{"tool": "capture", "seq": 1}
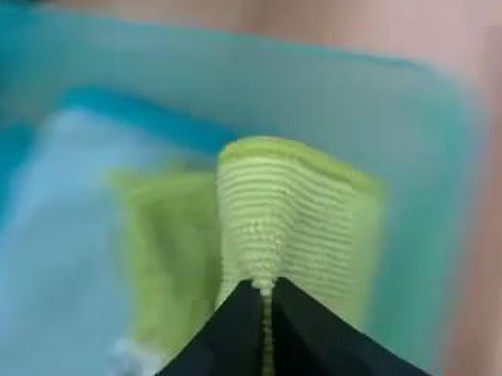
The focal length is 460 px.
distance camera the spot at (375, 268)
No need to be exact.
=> It's about 169 mm away.
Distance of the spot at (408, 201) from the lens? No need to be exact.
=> Approximately 176 mm.
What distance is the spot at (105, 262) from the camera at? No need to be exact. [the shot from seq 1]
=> About 171 mm from the camera.
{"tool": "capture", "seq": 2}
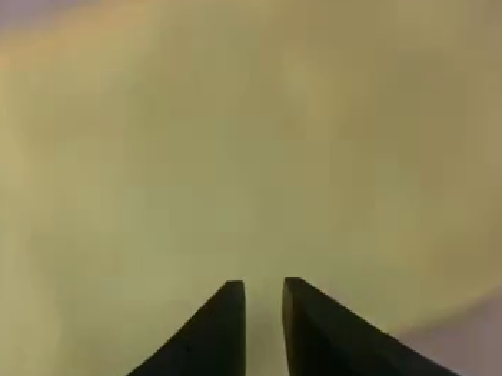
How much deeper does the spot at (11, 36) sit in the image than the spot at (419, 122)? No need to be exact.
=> By about 33 mm.
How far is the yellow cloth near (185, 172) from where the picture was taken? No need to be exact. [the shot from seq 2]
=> That's 147 mm.
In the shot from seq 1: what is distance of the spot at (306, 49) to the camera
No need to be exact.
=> Close to 199 mm.
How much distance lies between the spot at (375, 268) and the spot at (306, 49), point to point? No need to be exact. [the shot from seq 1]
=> About 94 mm, straight-line.
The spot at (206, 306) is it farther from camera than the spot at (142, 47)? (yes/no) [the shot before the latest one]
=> No.
